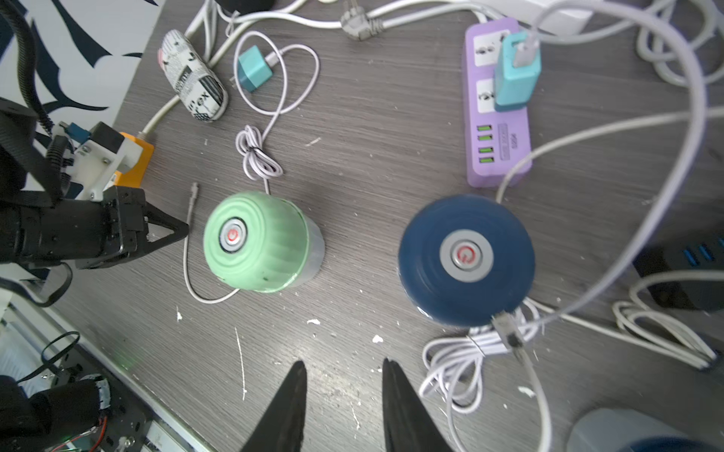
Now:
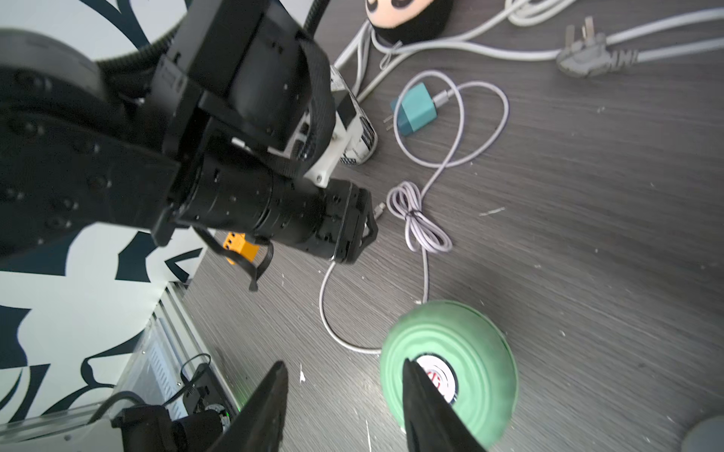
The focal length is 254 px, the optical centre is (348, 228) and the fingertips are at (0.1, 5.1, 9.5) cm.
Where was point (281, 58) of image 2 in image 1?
out of view
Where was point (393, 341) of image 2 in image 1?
[210, 220]
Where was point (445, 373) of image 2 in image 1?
[240, 227]
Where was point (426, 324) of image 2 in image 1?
[232, 198]
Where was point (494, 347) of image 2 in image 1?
[285, 213]
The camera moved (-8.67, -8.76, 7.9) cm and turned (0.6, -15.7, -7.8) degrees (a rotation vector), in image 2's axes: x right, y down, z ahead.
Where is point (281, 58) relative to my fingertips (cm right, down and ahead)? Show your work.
In image 1: out of view, so can't triangulate
Depth ≈ 12.3 cm
Right of the camera ≈ -3.3 cm
Down from the camera ≈ -7.7 cm
Offset = (right, down, depth) - fingertips = (-3.3, -7.7, 12.3) - (0.1, 5.1, 9.5) = (-3.4, -12.8, 2.8) cm
Would closing now pinch that exact spot? no
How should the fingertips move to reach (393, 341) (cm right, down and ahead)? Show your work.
In image 1: (210, 220)
Lens distortion: small
Corrected for the turn = (210, 220) rotated by (-0.6, 15.7, 7.8) degrees = (292, 211)
Disparity in y = 211 - 341 = -130 px
Pixels from centre = 211 - 228 = -17 px
Depth = (focal length × move down - pixels from centre × move ahead) / disparity = (254 × (-8.76) - (-17) × 7.9) / (-130) = (-2225.04 - (-134.3)) / (-130) = -2090.74 / (-130) = 16.1 cm
Right of the camera ≈ 2.9 cm
Down from the camera ≈ 6.8 cm
Offset = (right, down, depth) - fingertips = (2.9, 6.8, 16.1) - (0.1, 5.1, 9.5) = (2.8, 1.7, 6.6) cm
Would closing now pinch that exact spot? no
